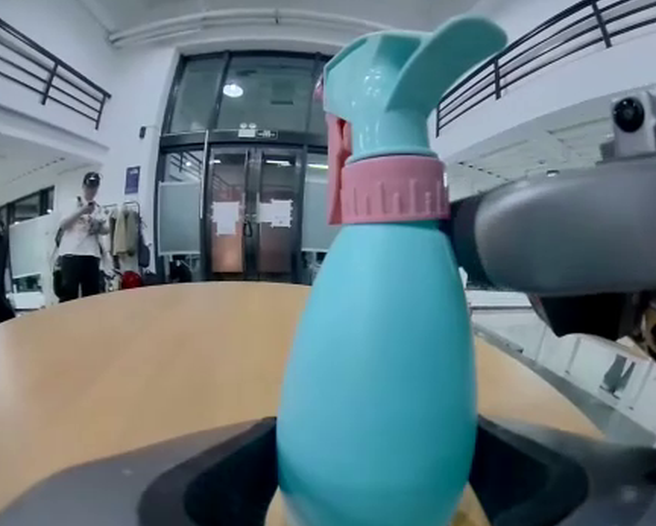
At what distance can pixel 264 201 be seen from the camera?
3539mm

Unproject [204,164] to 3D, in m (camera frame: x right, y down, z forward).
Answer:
(-1.892, -1.526, 3.372)

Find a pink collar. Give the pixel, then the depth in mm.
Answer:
(395, 192), 70 mm

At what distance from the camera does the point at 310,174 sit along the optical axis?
141.59 inches

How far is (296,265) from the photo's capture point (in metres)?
3.585

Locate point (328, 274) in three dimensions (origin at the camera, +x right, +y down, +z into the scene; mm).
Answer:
(0, 4, 79)

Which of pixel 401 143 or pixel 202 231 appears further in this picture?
pixel 202 231

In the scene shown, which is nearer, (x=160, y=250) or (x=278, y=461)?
(x=278, y=461)

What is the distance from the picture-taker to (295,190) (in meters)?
3.568

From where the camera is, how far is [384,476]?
5.2cm

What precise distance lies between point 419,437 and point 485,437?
36mm

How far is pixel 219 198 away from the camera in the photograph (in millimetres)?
3475

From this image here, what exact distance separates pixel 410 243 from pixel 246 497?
0.109 metres

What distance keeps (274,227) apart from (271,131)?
150.6 cm

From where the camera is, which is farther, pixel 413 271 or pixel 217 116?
pixel 217 116

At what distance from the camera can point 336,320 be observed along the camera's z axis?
70mm

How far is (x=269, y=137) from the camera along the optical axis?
3481 mm

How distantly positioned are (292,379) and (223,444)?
3.4 centimetres
